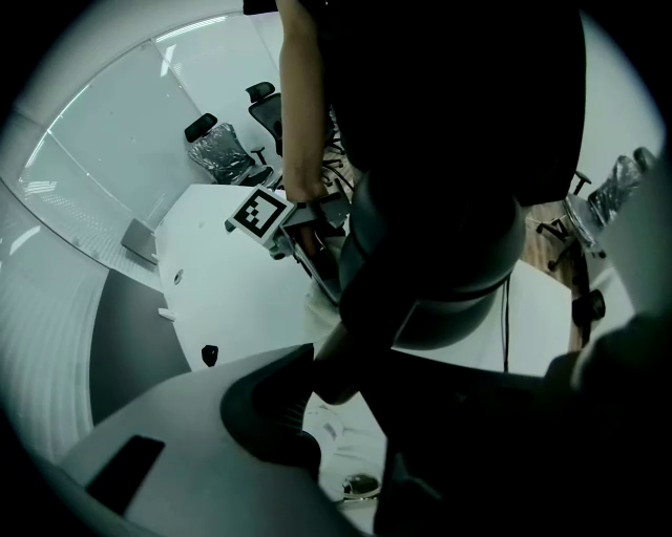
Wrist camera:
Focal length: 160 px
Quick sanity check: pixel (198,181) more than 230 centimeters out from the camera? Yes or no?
No.

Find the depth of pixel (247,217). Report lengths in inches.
6.9 inches.

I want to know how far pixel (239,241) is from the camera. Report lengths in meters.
0.441 meters.

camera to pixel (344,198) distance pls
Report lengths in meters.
0.224 meters.

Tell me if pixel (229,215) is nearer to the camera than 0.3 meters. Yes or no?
No.

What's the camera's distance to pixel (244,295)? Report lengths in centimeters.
34.5 centimeters.

